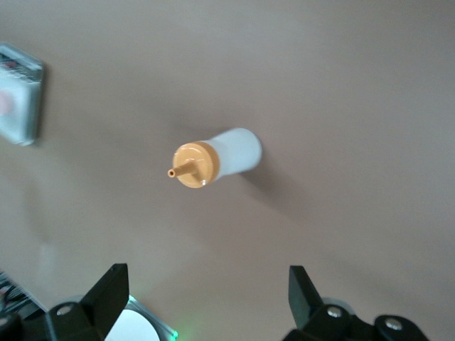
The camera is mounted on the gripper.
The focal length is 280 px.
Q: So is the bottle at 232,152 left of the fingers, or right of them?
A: From what I can see, right.
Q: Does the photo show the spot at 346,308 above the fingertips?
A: No.
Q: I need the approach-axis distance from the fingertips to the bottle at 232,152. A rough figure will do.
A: The bottle at 232,152 is 8 inches ahead.
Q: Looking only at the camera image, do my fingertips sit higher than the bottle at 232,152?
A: No.
